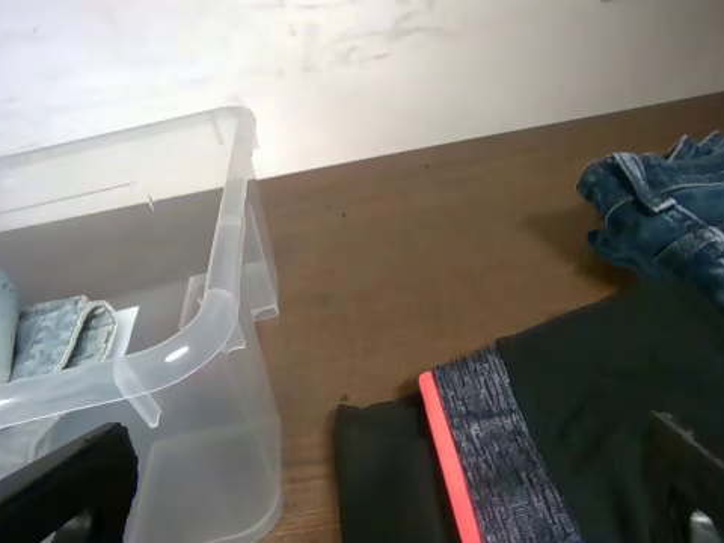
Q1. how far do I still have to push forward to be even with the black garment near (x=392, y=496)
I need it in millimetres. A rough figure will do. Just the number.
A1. 95

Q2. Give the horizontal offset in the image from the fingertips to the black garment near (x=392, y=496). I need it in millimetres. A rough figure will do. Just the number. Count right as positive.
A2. 12

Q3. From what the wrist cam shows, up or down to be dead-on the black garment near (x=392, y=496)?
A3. down

